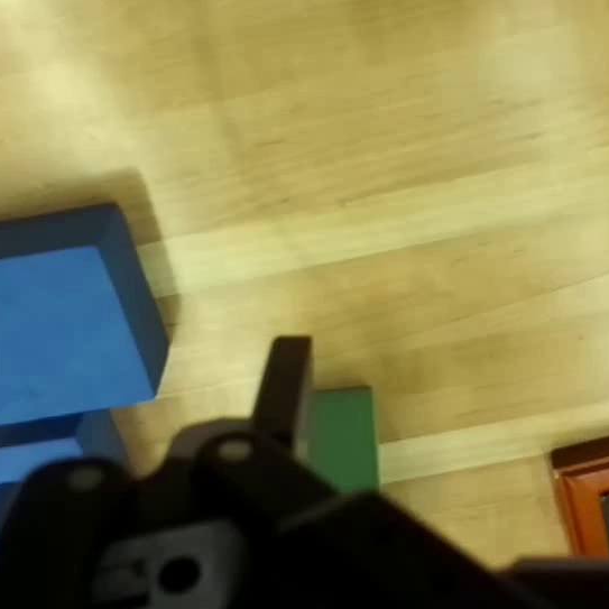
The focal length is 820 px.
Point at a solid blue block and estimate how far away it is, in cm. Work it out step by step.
Position in the image: (31, 295)
Edges: (21, 220), (53, 415)
Size in the image = √((53 − 21)² + (415 − 220)²) = 198 px
True size ≈ 7.9 cm
Distance = focal length × true size / size in the image = 820 × 7.9 / 198 = 32.7 cm
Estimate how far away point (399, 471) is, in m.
0.407
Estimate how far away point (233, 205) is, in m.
0.330
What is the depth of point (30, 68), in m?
0.299
